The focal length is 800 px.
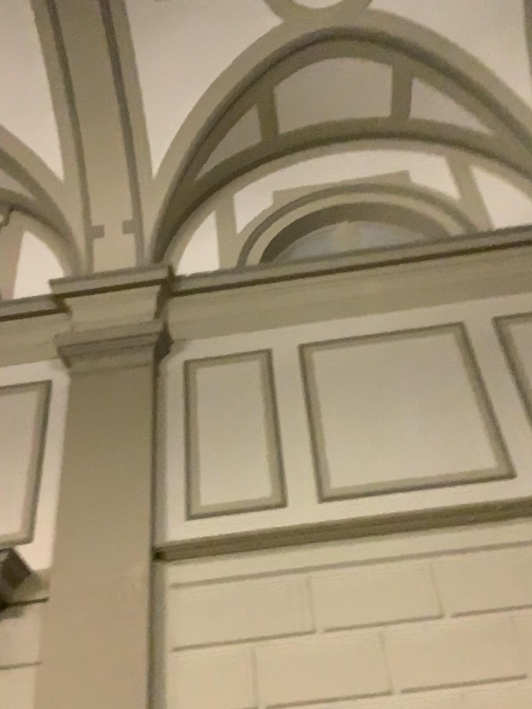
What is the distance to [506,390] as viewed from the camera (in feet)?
15.9

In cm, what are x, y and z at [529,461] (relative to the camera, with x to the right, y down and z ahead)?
(149, 61, 449)

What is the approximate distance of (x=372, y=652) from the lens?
391 cm

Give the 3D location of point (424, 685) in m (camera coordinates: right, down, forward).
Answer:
(0.76, 1.59, 3.77)

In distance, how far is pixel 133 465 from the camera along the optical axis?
15.5 ft

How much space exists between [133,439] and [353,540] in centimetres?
148

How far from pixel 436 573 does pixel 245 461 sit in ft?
4.25

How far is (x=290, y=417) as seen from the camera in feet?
16.3

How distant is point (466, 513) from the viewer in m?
4.34

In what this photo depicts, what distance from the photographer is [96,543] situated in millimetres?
4373

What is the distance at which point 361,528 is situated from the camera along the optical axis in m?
4.36

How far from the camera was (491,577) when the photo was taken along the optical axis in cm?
409

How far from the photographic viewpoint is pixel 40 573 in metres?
4.29

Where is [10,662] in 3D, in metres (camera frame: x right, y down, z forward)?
(-1.33, 1.61, 4.11)
